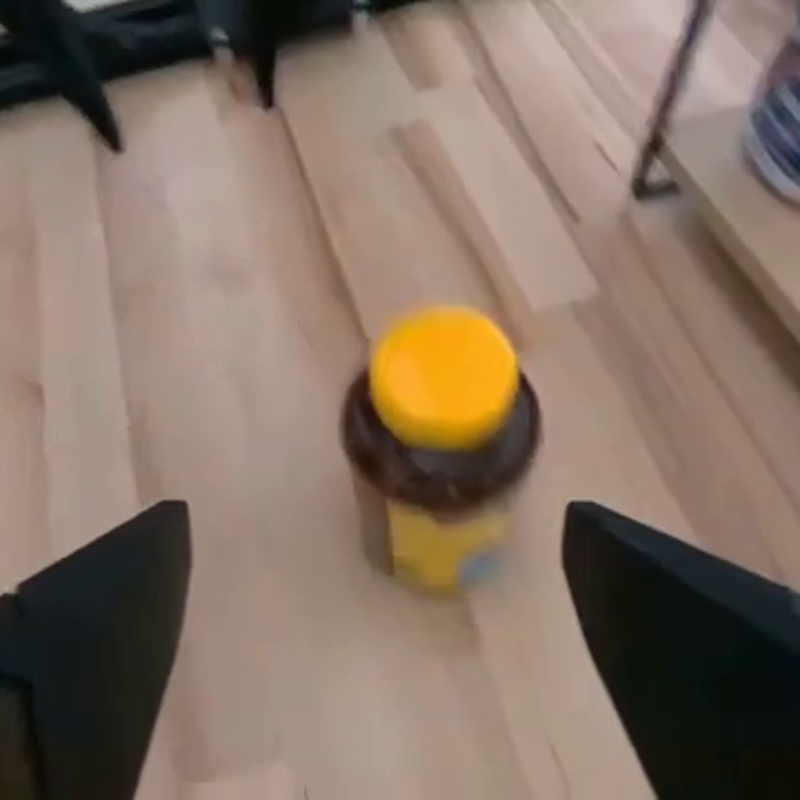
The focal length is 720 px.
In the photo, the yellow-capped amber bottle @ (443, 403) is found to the right of the gripper.
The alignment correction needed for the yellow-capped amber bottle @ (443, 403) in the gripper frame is 30 millimetres right and 24 millimetres down.
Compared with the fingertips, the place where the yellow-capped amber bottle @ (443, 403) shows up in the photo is higher.
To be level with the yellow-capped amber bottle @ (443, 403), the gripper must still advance 119 millimetres.
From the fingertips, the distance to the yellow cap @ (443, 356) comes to 135 millimetres.
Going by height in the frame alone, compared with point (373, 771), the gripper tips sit higher.
